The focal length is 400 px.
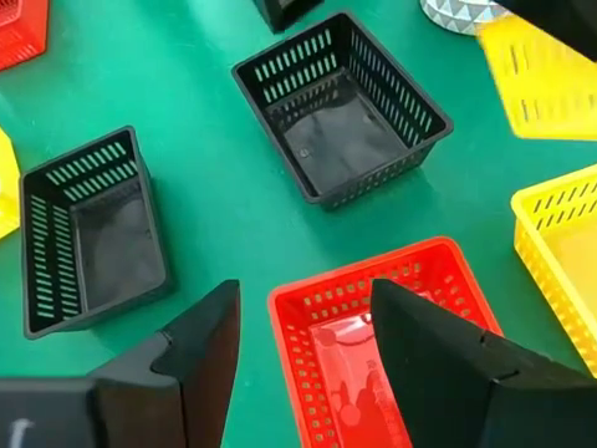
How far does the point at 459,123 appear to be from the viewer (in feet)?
1.105

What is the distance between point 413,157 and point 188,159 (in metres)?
0.203

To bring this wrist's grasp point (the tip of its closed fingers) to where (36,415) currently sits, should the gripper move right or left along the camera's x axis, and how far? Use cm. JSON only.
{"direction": "left", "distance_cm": 2.5}

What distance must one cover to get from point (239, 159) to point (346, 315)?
0.558 feet

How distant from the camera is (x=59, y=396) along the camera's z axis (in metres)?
0.033

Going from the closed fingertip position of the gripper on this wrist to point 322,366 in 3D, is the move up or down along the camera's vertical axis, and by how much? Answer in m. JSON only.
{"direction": "down", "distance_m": 0.078}

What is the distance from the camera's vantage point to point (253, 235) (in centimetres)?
32.7

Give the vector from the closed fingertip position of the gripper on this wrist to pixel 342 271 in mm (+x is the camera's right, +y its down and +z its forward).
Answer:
(23, 9, 129)

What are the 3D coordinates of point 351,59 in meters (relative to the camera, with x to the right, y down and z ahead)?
(0.045, -0.143, 0.354)

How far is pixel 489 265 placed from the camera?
0.938ft

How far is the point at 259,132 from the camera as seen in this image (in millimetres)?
370

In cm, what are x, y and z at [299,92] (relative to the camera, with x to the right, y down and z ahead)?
(0.0, -12.0, 36.8)

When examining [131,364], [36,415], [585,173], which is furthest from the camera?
[585,173]

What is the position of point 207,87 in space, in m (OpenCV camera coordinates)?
(-0.095, -0.140, 0.408)

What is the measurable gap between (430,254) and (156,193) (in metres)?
0.247

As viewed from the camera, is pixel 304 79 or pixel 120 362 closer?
pixel 120 362

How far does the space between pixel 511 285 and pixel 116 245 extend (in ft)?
1.026

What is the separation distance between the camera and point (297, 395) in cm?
21.9

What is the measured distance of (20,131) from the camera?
1.435 ft

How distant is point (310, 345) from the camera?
0.275m

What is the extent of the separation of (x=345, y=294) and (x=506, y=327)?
0.353 ft

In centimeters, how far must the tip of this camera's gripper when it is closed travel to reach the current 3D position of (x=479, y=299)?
14.4

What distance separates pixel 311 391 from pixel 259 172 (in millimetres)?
189

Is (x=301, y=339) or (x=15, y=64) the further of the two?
(x=15, y=64)

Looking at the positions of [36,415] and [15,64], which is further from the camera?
[15,64]

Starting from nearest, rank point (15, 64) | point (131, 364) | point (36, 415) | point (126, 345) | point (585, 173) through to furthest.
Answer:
point (36, 415) < point (131, 364) < point (585, 173) < point (126, 345) < point (15, 64)

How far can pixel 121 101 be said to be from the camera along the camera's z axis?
0.424 metres
